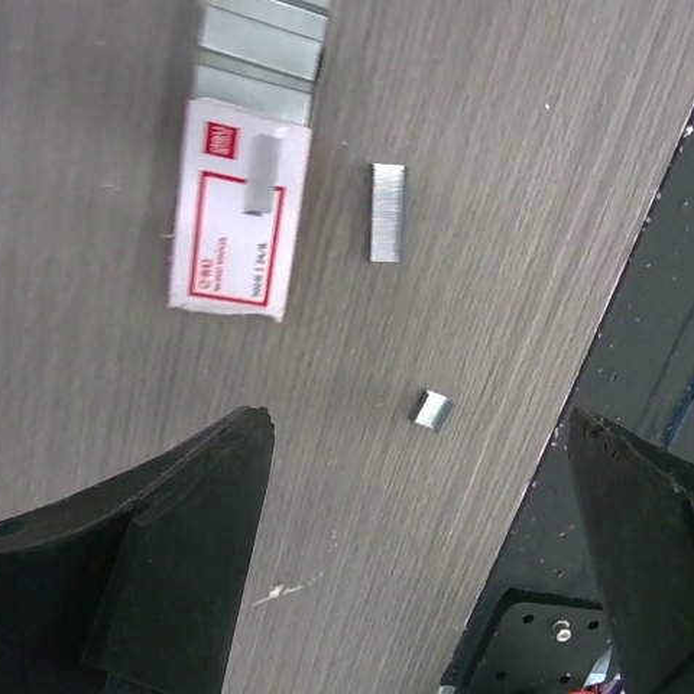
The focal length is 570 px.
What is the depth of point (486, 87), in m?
0.201
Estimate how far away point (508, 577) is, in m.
0.290
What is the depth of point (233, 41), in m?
0.173
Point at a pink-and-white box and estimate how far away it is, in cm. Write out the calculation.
Pixel: (234, 232)
Endpoints: (225, 313), (250, 111)
Apparent span = √((250 − 225)² + (313 − 111)²) = 204 px
Physical span ≈ 6.7 cm
Depth = focal length × physical span ÷ apparent span = 570 × 6.7 ÷ 204 = 18.7 cm
